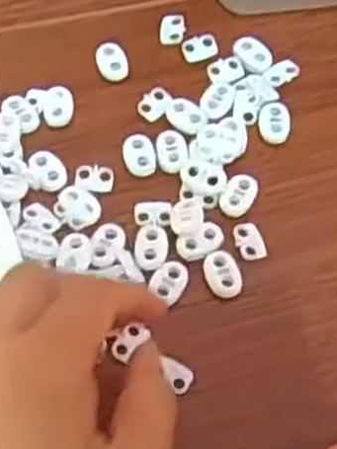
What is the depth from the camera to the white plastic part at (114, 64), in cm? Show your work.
Edge pixels: (111, 41), (111, 82)
True size across the view ≈ 2.1 cm
Apparent size = 82 − 41 = 41 px
Focal length ≈ 770 px
Depth = focal length × true size ÷ apparent size = 770 × 2.1 ÷ 41 = 39.4 cm
